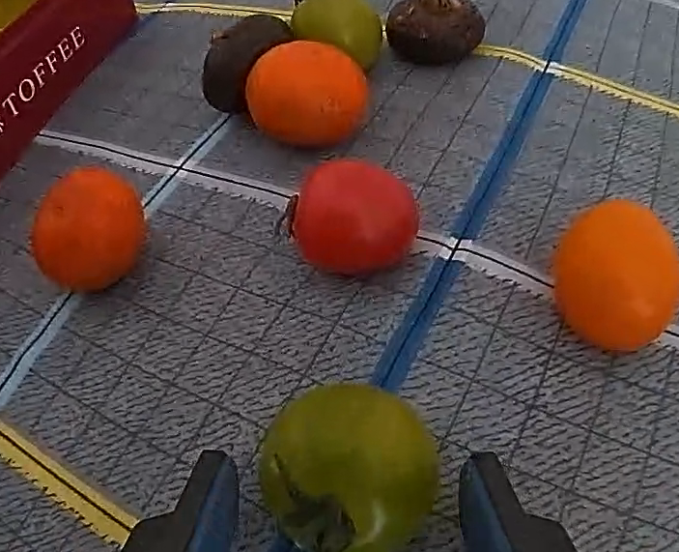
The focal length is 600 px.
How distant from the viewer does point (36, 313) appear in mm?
174

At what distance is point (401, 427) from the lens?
0.109m

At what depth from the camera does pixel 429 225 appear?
0.176m

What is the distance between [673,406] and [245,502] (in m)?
0.109

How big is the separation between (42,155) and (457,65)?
0.177m

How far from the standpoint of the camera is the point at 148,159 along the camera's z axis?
214 millimetres

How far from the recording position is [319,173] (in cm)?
15.8

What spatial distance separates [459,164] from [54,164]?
15.9 cm

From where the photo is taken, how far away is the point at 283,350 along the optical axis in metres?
0.154

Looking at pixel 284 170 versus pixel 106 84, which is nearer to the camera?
pixel 284 170

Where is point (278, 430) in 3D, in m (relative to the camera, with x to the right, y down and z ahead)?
(-0.012, 0.030, 0.112)

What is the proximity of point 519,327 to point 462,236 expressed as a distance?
34 mm

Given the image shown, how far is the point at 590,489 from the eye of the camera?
123 millimetres

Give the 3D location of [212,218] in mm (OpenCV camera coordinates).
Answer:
(-41, -19, 189)

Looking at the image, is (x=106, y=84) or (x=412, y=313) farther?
(x=106, y=84)

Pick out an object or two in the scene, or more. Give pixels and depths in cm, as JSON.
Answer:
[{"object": "green tomato", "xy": [349, 473], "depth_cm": 10.2}]

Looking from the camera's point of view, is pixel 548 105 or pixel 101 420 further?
pixel 548 105

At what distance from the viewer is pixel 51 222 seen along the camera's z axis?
0.159 metres
